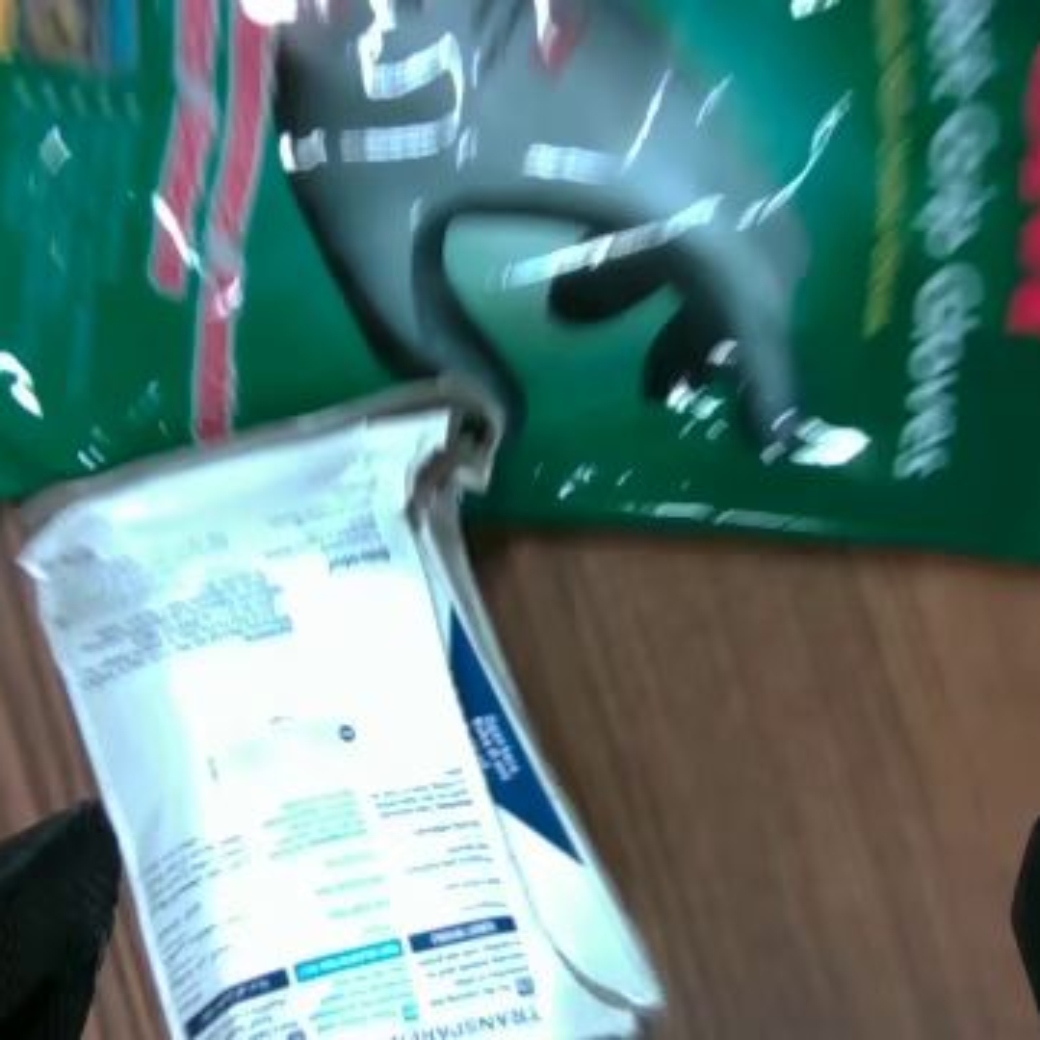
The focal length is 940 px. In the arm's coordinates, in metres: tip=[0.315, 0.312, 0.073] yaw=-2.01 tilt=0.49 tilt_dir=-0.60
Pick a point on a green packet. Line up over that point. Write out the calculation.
Green packet: at (911, 273)
Going straight down, the gripper lands at: (534, 741)
Gap right in the image ≈ 0.068 m
Gap up in the image ≈ 0.083 m
Image right, in the arm's axes = (cos(yaw), sin(yaw)) = (cos(-2.01), sin(-2.01)) = (-0.425, -0.905)
Image up, in the arm's axes = (-sin(yaw), cos(yaw)) = (0.905, -0.425)
Move = gap right · image right + gap up · image up = 0.068 · (-0.425, -0.905) + 0.083 · (0.905, -0.425) = (0.046, -0.097) m
New position = tip + move = (0.315, 0.312) + (0.046, -0.097) = (0.361, 0.215) m
Length of the move = √(0.046² + (-0.097)²) = 0.107 m
Lined up already (within 0.02 m)? 0.107 ≥ 0.02, so no
